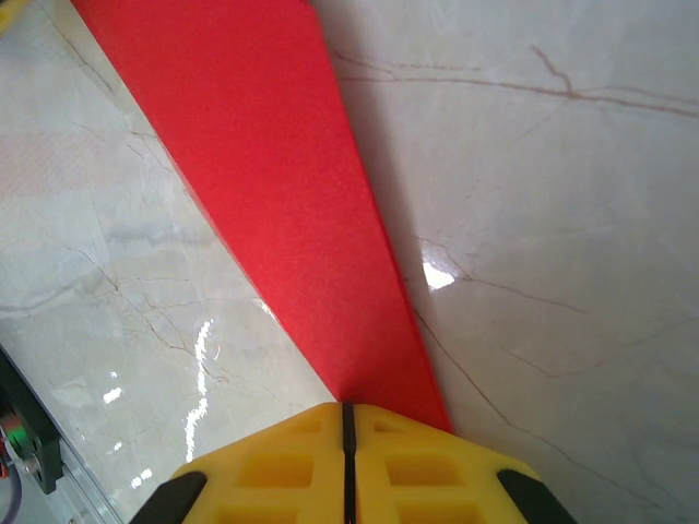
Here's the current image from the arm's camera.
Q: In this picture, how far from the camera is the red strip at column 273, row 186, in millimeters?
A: 86
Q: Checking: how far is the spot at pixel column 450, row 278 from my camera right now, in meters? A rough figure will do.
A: 0.07
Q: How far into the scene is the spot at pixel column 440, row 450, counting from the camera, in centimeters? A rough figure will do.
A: 7
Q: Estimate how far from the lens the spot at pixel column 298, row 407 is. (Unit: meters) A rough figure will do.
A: 0.11
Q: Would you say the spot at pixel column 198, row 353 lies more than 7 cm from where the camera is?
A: yes
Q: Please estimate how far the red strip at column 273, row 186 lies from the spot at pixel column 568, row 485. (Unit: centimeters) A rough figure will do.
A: 7
